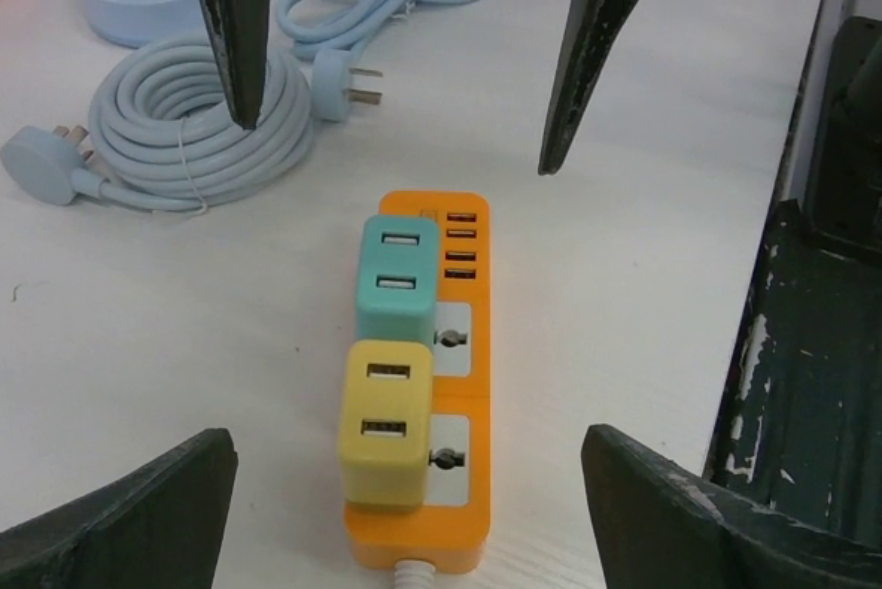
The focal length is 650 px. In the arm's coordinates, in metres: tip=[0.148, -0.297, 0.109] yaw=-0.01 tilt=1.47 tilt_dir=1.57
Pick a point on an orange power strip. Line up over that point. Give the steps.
Orange power strip: pixel (435, 533)
Going straight down, the gripper lands at: (416, 534)
Gap right in the image ~ 0.007 m
Gap up in the image ~ 0.001 m
Image right, in the arm's axes = (cos(yaw), sin(yaw)) = (cos(-0.01), sin(-0.01)) = (1.000, -0.010)
Image up, in the arm's axes = (-sin(yaw), cos(yaw)) = (0.010, 1.000)
Move = gap right * image right + gap up * image up = 0.007 * (1.000, -0.010) + 0.001 * (0.010, 1.000) = (0.007, 0.001) m
Target = tip + move = (0.148, -0.297) + (0.007, 0.001) = (0.155, -0.296) m
Length of the move = sqrt(0.007**2 + 0.001**2) = 0.007 m
Already lined up (within 0.02 m)? 0.007 < 0.02, so yes
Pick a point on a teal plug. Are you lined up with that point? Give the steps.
Teal plug: pixel (395, 297)
Going straight down, the gripper lands at: (416, 534)
Gap right in the image ~ -0.005 m
Gap up in the image ~ 0.059 m
Image right, in the arm's axes = (cos(yaw), sin(yaw)) = (cos(-0.01), sin(-0.01)) = (1.000, -0.010)
Image up, in the arm's axes = (-sin(yaw), cos(yaw)) = (0.010, 1.000)
Move = gap right * image right + gap up * image up = -0.005 * (1.000, -0.010) + 0.059 * (0.010, 1.000) = (-0.004, 0.059) m
Target = tip + move = (0.148, -0.297) + (-0.004, 0.059) = (0.144, -0.238) m
Length of the move = sqrt((-0.004)**2 + 0.059**2) = 0.059 m
Lined up (within 0.02 m)? 0.059 >= 0.02, so no
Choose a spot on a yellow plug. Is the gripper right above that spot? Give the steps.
Yellow plug: pixel (386, 403)
Going straight down, the gripper lands at: (416, 534)
Gap right in the image ~ -0.006 m
Gap up in the image ~ 0.023 m
Image right, in the arm's axes = (cos(yaw), sin(yaw)) = (cos(-0.01), sin(-0.01)) = (1.000, -0.010)
Image up, in the arm's axes = (-sin(yaw), cos(yaw)) = (0.010, 1.000)
Move = gap right * image right + gap up * image up = -0.006 * (1.000, -0.010) + 0.023 * (0.010, 1.000) = (-0.006, 0.023) m
Target = tip + move = (0.148, -0.297) + (-0.006, 0.023) = (0.142, -0.274) m
Length of the move = sqrt((-0.006)**2 + 0.023**2) = 0.024 m
Lined up (within 0.02 m)? 0.024 >= 0.02, so no
